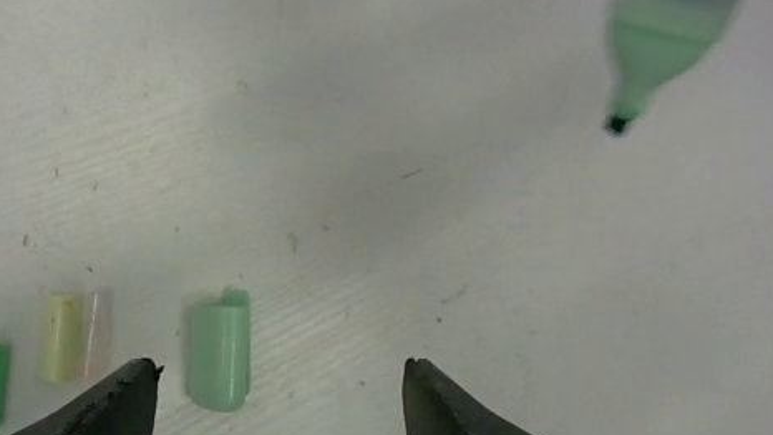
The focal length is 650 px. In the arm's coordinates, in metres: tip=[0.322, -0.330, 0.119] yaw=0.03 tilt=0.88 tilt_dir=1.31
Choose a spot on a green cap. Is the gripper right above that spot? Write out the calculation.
Green cap: at (219, 349)
Going straight down, the gripper lands at: (206, 324)
Gap right in the picture: about 0.005 m
Gap up in the picture: about -0.010 m
Picture right, in the arm's axes = (cos(yaw), sin(yaw)) = (cos(0.03), sin(0.03)) = (1.000, 0.030)
Picture up, in the arm's axes = (-sin(yaw), cos(yaw)) = (-0.030, 1.000)
Move = gap right * picture right + gap up * picture up = 0.005 * (1.000, 0.030) + (-0.010) * (-0.030, 1.000) = (0.005, -0.010) m
Target = tip + move = (0.322, -0.330) + (0.005, -0.010) = (0.327, -0.340) m
Distance to move = sqrt(0.005^2 + (-0.010)^2) = 0.011 m
Lined up (within 0.02 m)? 0.011 < 0.02, so yes
